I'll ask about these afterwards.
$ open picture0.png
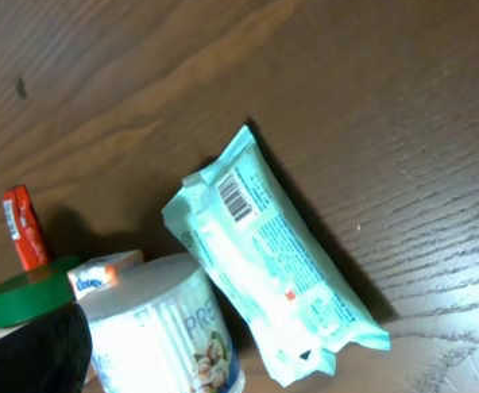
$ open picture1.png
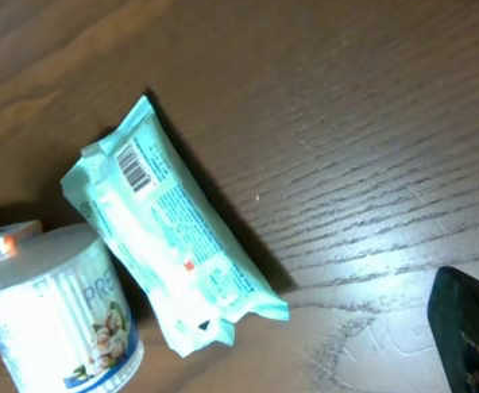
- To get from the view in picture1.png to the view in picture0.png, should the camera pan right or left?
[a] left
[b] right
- [a] left
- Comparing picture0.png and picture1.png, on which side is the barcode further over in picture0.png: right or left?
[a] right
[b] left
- [a] right
